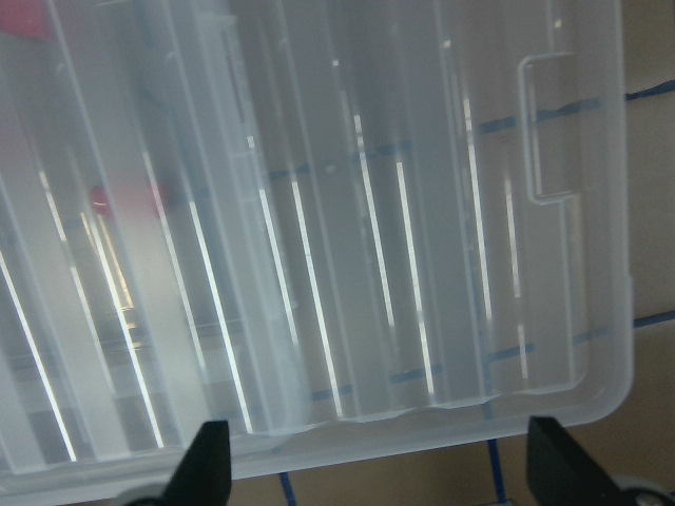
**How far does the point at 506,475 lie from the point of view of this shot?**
That's 57 centimeters.

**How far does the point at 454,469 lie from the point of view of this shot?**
That's 56 centimeters.

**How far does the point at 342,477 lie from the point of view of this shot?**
That's 56 centimeters.

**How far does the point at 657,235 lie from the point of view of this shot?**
That's 50 centimeters.

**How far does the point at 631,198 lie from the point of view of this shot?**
That's 49 centimeters.

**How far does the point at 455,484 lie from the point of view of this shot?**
That's 57 centimeters.

